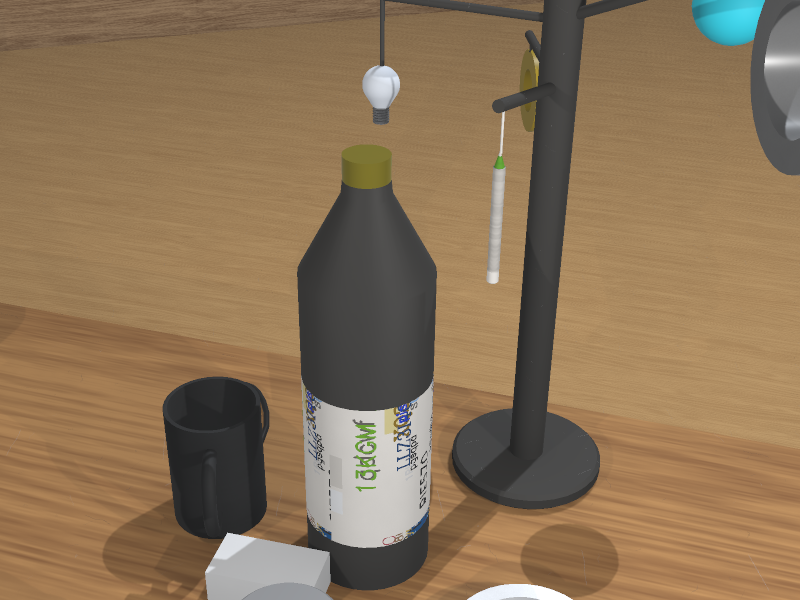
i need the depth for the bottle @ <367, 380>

68.6 centimeters.

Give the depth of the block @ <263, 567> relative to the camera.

75.5 centimeters.

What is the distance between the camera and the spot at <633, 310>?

236.3 centimeters.

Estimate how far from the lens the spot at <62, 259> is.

253.2 centimeters.

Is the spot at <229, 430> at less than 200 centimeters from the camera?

Yes.

